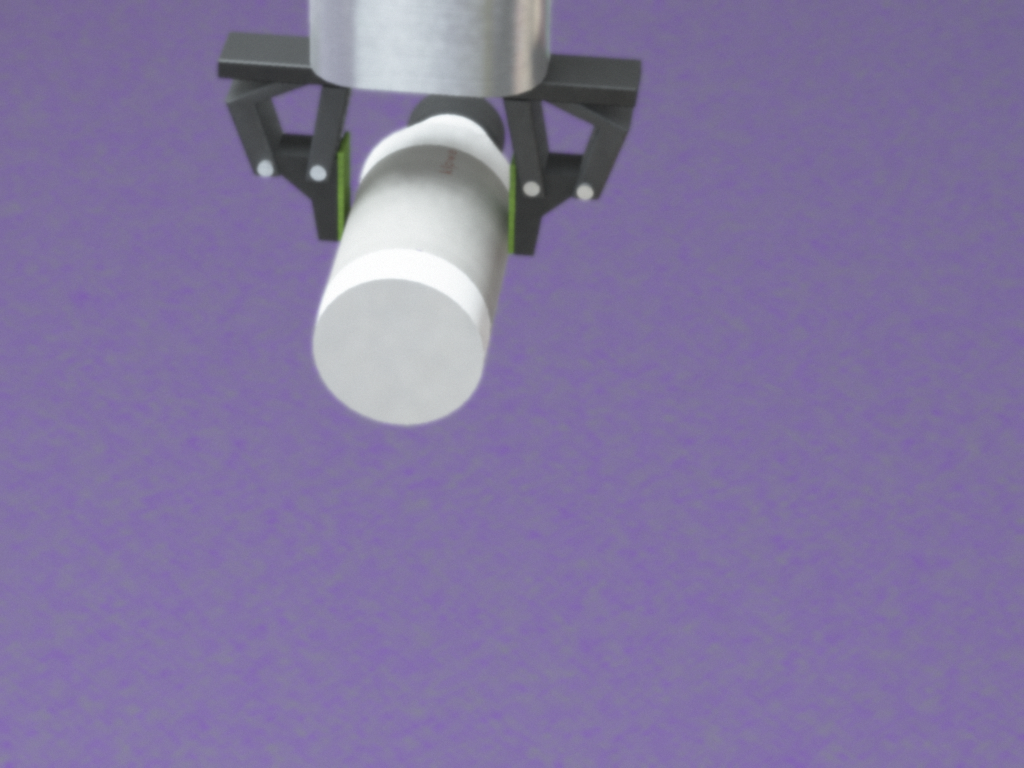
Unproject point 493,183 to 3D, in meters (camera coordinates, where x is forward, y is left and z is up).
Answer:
(1.009, 0.005, 0.057)

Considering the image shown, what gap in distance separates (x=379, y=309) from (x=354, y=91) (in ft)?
7.766

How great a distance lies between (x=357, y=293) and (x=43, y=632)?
5.508 feet

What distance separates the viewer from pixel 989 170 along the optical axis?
124.97 inches

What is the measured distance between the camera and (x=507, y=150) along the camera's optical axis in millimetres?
3208

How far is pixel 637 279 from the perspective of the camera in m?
3.015

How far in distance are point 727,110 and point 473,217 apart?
2303 mm

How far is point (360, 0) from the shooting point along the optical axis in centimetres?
95.3

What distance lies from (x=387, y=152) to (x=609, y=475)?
175.5 centimetres

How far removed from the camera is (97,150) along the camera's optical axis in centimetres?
321.0

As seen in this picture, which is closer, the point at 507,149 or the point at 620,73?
the point at 620,73

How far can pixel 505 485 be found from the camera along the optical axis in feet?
9.027

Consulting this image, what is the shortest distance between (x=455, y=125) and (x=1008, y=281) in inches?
80.03

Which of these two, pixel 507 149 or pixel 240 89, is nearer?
pixel 240 89

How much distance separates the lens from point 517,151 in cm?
98.5

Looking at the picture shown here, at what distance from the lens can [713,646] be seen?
2575mm

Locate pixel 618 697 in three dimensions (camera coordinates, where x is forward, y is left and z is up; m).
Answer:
(2.524, -0.076, -0.223)

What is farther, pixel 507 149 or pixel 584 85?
pixel 507 149

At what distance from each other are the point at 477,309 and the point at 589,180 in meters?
0.056

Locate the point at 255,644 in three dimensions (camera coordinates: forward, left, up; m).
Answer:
(2.578, 0.187, -0.190)

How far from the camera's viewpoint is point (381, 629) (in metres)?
2.593
